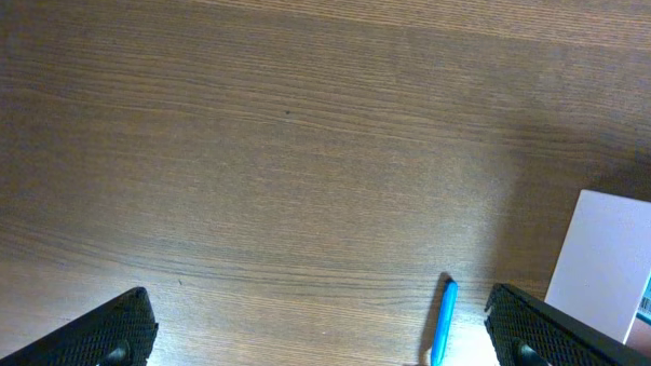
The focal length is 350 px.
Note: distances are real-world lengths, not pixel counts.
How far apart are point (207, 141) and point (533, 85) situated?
31.7 centimetres

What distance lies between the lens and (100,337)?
0.07 meters

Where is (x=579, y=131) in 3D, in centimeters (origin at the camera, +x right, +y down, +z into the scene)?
(24.3, -5.0, 33.1)

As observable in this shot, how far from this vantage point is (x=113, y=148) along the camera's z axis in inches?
13.66

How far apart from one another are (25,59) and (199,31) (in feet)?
0.58

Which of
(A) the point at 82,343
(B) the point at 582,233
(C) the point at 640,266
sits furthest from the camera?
(B) the point at 582,233

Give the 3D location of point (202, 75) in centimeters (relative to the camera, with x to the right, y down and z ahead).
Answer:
(-11.9, -10.4, 33.6)

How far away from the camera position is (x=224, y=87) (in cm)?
33.7

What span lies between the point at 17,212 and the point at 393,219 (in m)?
0.38

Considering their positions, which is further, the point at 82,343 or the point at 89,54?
the point at 89,54

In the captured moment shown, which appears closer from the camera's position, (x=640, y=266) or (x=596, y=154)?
(x=640, y=266)

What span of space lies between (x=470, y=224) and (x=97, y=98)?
15.25 inches

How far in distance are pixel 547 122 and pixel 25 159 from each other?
517 mm

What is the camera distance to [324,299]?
35.9 cm

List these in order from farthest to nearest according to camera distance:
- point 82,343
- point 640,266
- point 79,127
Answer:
1. point 79,127
2. point 640,266
3. point 82,343

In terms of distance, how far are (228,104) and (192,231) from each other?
0.13 metres

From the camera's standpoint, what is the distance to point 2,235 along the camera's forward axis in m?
0.36

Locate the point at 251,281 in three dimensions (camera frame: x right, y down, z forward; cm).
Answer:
(-7.6, 10.0, 35.9)

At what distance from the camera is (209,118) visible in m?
0.34

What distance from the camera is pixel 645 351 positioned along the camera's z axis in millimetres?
352

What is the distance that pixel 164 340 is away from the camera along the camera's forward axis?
1.210 feet

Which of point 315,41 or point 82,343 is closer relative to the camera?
point 82,343

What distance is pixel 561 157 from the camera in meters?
0.34
